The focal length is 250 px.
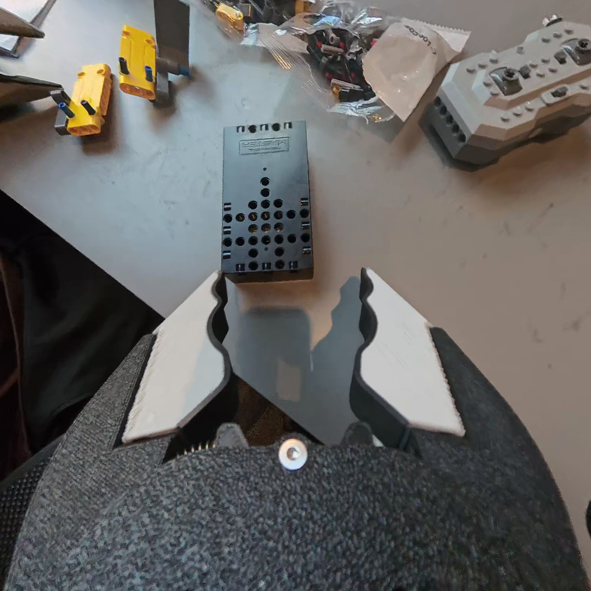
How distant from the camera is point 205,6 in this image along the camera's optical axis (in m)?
0.224

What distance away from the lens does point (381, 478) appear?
48 mm

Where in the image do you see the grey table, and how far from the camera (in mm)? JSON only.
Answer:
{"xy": [448, 255], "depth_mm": 170}

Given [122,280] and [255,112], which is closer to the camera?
[122,280]

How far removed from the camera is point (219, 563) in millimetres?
38

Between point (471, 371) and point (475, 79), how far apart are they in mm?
187

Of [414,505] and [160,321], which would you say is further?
[160,321]

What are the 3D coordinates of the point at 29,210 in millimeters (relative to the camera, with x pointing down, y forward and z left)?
(-67, 194, 209)

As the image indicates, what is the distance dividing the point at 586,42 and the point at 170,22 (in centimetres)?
27.8

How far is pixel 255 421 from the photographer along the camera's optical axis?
157 mm

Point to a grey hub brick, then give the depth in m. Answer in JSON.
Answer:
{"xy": [511, 86], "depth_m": 0.148}

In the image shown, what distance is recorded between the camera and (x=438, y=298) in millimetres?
165

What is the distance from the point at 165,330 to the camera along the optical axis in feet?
0.293

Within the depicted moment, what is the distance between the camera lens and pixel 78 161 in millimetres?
201

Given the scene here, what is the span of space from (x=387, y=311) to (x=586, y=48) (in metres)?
0.211

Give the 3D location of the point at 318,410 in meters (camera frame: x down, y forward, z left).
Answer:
(0.072, 0.156, -0.014)

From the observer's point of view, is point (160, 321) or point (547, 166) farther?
point (160, 321)

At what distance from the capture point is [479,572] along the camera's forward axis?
3.8 centimetres

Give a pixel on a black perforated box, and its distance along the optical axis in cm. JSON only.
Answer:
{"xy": [265, 204], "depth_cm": 15.9}

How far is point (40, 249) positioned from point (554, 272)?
485 millimetres
